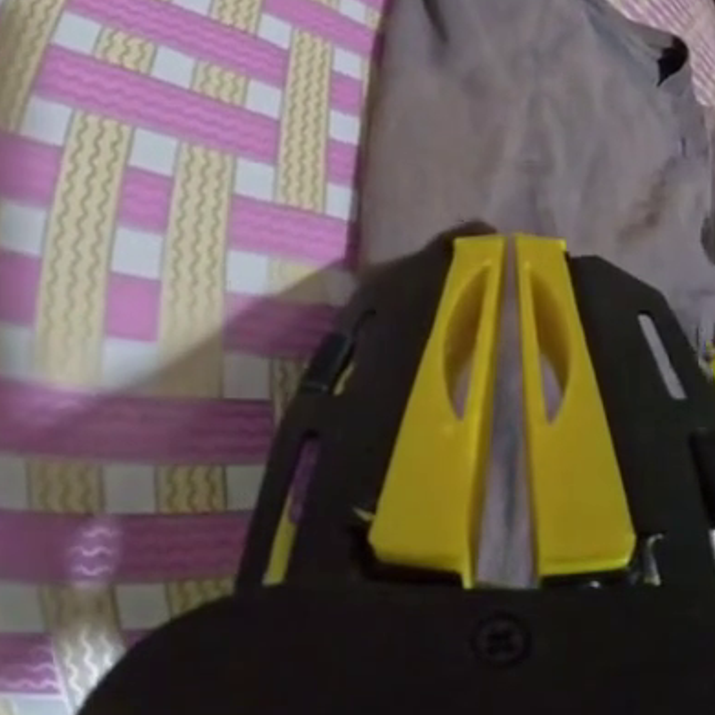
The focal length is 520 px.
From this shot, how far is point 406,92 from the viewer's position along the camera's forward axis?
0.19 meters

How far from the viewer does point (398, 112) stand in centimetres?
18.8

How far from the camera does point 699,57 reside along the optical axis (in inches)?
19.65

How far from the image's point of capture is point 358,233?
0.18m
